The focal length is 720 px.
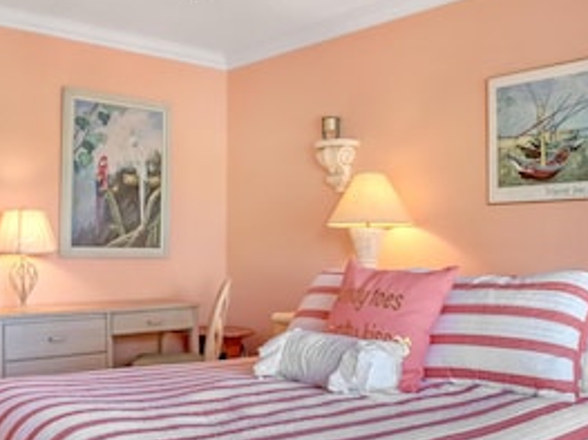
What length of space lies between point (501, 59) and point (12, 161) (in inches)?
112

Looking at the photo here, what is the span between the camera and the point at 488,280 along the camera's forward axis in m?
2.56

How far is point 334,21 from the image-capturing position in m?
4.32

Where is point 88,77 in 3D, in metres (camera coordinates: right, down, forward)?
(-1.26, -0.89, 4.64)

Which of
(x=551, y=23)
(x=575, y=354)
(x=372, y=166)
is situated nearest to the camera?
(x=575, y=354)

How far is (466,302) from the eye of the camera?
8.17 feet

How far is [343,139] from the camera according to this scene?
4.18 metres

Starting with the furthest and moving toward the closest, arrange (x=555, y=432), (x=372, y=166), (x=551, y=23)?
(x=372, y=166) > (x=551, y=23) > (x=555, y=432)

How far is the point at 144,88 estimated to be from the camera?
15.9ft

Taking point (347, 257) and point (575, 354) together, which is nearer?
point (575, 354)

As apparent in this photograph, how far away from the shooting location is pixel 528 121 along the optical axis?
3.29 meters

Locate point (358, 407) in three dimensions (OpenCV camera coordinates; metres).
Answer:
(0.19, 0.54, 2.02)

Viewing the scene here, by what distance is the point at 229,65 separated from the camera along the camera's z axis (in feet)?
17.1

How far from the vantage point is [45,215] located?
4.42m

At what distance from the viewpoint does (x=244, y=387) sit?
2.30 m

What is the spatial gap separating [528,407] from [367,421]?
0.51 m

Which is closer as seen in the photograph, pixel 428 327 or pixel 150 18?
pixel 428 327

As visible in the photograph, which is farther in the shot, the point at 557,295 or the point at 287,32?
the point at 287,32

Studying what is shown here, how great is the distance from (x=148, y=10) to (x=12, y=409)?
2823 millimetres

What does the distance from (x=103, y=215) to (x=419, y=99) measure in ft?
7.02

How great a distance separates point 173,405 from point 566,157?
81.8 inches

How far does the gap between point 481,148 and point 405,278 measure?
1199 mm

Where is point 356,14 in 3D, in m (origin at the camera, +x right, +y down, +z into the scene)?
(0.37, -1.18, 4.17)
